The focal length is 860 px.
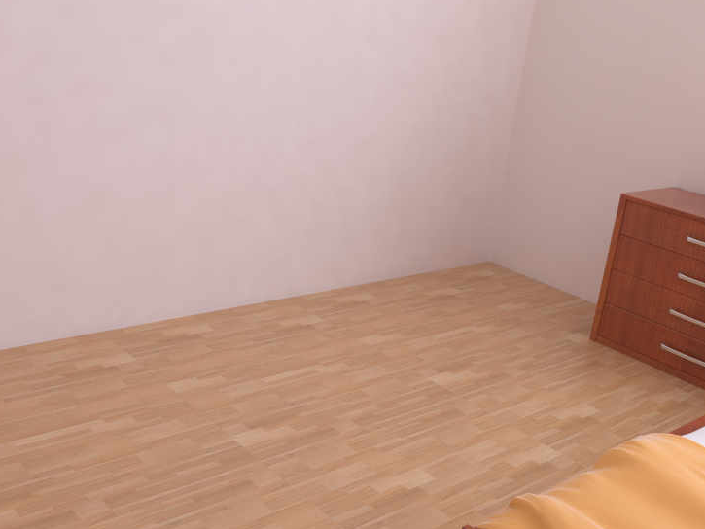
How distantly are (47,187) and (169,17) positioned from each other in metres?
0.68

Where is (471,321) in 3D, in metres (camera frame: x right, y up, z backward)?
(0.49, -0.24, -3.58)

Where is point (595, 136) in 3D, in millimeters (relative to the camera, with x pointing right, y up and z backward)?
(1097, 577, -3877)

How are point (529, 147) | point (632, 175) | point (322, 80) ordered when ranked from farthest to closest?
point (529, 147) → point (632, 175) → point (322, 80)

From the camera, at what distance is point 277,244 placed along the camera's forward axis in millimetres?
3457

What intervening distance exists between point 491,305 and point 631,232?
72 centimetres

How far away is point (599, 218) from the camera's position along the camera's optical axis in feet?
12.8

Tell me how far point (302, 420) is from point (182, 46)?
1.31 m

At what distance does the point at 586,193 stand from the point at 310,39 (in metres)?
1.52

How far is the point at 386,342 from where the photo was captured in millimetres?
3259

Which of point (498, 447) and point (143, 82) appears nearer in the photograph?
point (498, 447)

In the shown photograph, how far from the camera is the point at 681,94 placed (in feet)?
11.7

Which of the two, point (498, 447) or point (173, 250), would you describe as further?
point (173, 250)

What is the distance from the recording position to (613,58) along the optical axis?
376 cm

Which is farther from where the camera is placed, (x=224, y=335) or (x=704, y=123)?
(x=704, y=123)

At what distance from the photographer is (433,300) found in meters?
3.76

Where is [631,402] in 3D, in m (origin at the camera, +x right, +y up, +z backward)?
(0.98, -0.48, -3.02)

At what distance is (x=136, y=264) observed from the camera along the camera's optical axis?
10.0 feet

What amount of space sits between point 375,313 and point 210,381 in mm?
947

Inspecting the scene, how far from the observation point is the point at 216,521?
6.87 ft

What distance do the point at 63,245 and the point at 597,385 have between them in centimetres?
192

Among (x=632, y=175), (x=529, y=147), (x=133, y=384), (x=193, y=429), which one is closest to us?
(x=193, y=429)

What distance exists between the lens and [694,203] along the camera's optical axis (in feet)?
11.0
